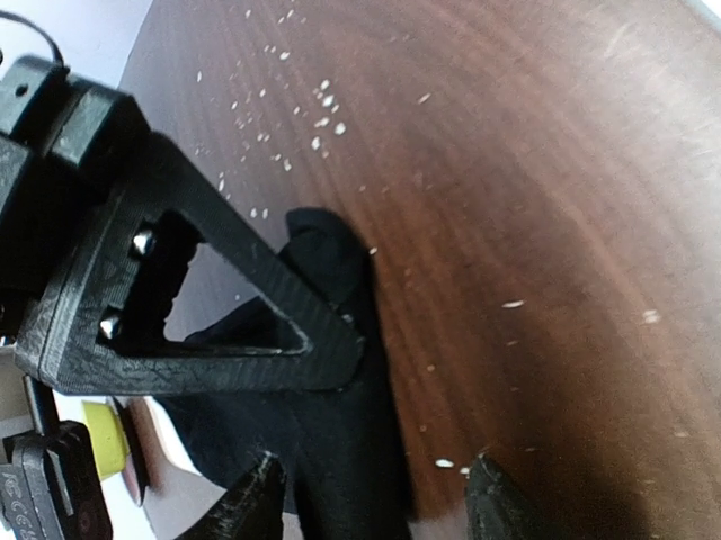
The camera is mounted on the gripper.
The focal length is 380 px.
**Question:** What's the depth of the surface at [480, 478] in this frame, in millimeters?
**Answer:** 80 mm.

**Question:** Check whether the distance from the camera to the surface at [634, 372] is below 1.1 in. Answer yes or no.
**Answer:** No.

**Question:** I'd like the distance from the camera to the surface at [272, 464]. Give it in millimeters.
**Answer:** 87 mm.

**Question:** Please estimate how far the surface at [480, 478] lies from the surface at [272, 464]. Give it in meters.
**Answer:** 0.052 m.

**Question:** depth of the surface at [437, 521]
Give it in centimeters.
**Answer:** 10.3 cm.

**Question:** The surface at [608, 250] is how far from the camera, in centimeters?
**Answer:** 7.3 cm.

